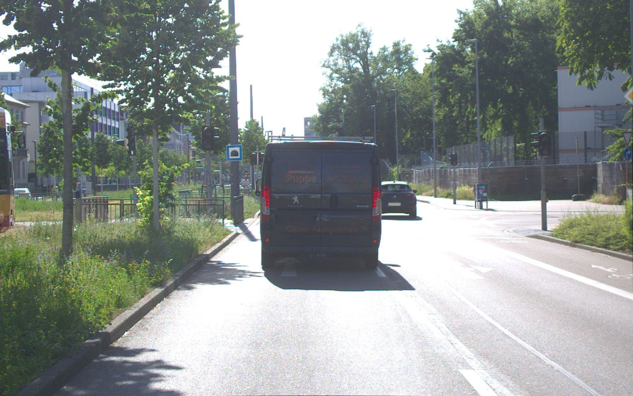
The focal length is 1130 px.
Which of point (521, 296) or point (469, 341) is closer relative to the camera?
point (469, 341)

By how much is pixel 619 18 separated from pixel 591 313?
15880 millimetres

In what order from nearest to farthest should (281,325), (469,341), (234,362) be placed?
(234,362) → (469,341) → (281,325)

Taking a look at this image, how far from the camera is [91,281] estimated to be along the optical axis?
13.8m

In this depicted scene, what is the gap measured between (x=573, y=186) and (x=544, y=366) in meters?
61.6

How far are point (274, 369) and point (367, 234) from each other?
362 inches

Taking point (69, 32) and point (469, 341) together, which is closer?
point (469, 341)

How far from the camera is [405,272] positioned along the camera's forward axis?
61.8 feet

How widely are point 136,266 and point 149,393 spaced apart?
7222 mm

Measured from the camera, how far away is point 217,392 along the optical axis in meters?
8.22

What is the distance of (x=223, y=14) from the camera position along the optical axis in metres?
25.3

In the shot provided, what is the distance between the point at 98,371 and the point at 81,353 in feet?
0.67

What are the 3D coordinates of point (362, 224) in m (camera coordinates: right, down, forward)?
(0.78, 0.48, 18.18)

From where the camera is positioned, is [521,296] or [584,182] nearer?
[521,296]

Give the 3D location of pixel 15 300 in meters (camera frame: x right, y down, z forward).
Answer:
(-2.88, 1.02, 10.89)

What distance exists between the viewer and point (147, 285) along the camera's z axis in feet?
45.2

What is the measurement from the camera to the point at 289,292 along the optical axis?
1538cm

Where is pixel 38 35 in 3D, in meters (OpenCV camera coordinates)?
(-3.85, -2.19, 15.75)

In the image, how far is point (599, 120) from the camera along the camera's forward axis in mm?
75848

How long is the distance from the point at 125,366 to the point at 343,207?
9.38 meters

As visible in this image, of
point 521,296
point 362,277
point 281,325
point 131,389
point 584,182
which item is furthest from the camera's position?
point 584,182

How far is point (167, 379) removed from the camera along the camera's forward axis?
850 centimetres

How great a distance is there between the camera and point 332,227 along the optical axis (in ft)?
59.7
